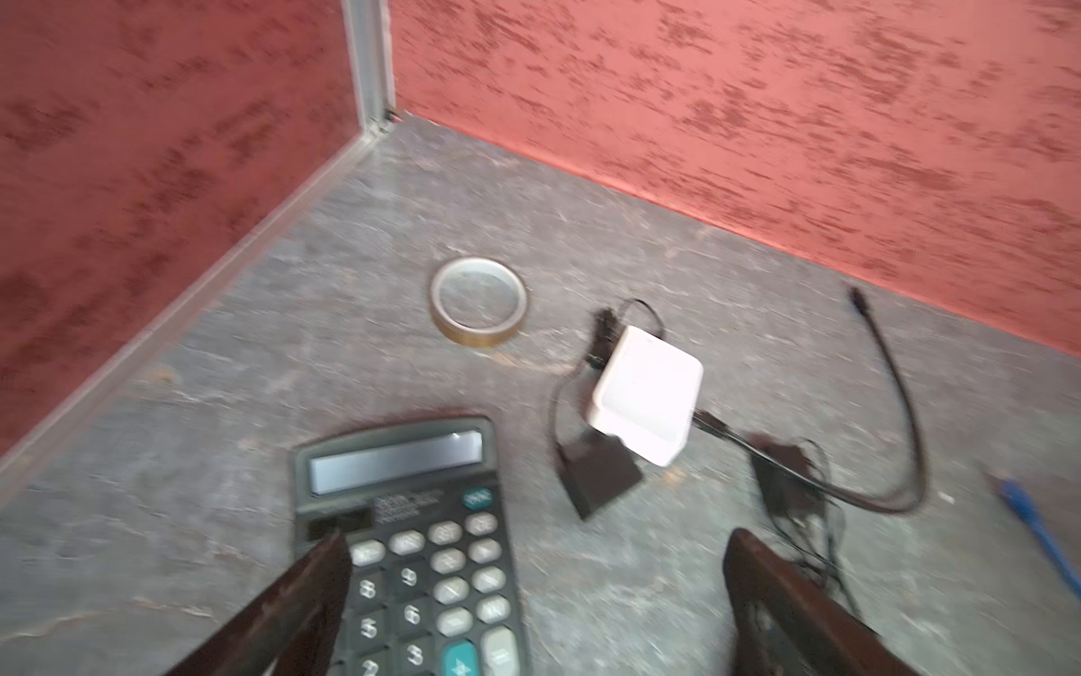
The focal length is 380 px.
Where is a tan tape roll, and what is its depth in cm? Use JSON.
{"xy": [470, 336], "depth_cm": 32.4}
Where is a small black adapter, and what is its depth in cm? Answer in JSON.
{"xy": [598, 472], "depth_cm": 26.6}
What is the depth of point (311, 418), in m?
0.270
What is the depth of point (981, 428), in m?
0.409
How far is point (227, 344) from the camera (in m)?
0.287
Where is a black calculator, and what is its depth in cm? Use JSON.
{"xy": [403, 484], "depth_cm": 23.1}
